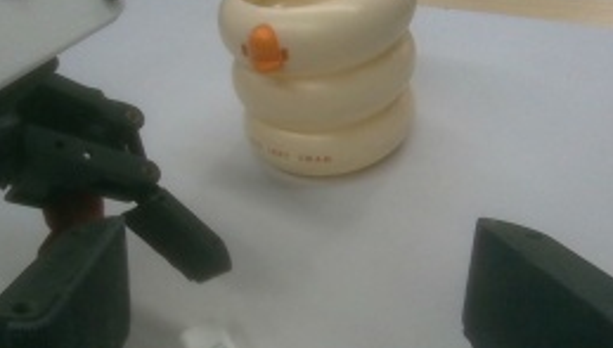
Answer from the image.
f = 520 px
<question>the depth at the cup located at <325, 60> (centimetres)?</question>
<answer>The cup located at <325, 60> sits 25.2cm from the camera.</answer>
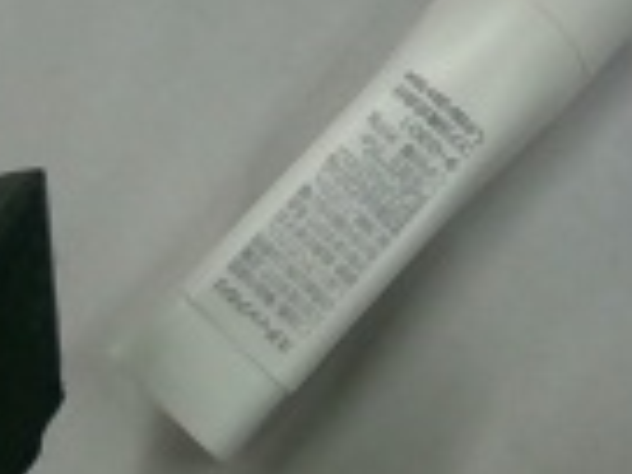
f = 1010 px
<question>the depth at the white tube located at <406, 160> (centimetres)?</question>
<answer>The white tube located at <406, 160> sits 13.4cm from the camera.</answer>
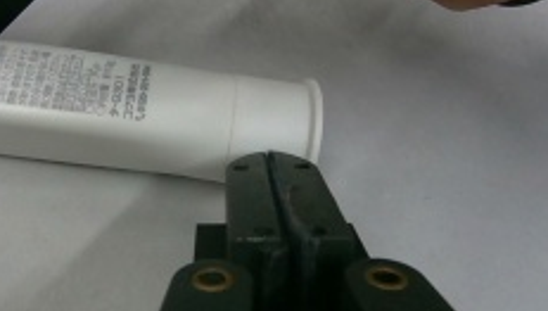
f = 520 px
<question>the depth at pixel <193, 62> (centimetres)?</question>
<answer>Pixel <193, 62> sits 14.5cm from the camera.</answer>
